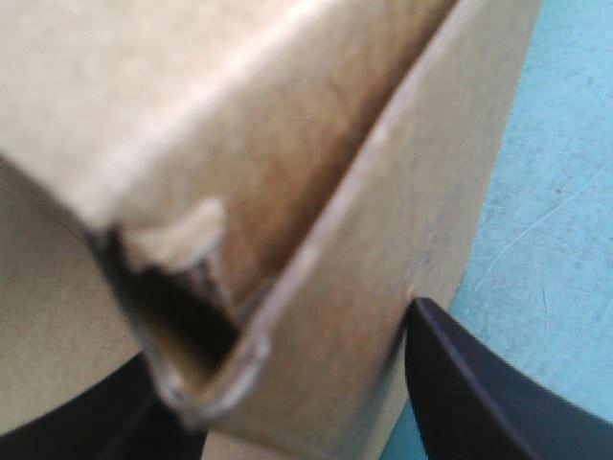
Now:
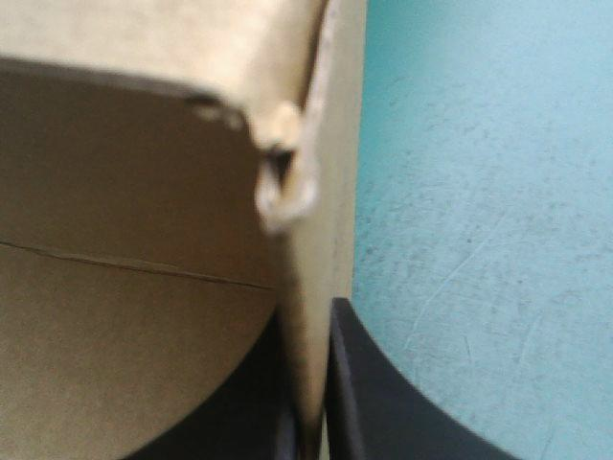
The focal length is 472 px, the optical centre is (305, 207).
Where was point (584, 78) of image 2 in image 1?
out of view
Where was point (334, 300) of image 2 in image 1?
on the gripper
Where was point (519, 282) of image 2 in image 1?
[610, 239]
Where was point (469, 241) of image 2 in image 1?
[559, 191]
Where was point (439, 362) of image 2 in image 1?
[510, 310]
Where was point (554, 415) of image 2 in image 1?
out of view
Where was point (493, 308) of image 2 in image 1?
[578, 262]
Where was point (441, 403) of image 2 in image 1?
[507, 350]
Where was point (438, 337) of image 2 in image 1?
[512, 285]
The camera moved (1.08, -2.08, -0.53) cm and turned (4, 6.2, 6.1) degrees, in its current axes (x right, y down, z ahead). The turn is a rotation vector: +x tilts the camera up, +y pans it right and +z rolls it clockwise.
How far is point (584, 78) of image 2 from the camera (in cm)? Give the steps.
Match in image 1: out of view, so can't triangulate
Depth ≈ 29.3 cm
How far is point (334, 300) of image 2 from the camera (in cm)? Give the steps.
Match in image 1: it moves with the camera, so can't triangulate
Depth ≈ 11.6 cm
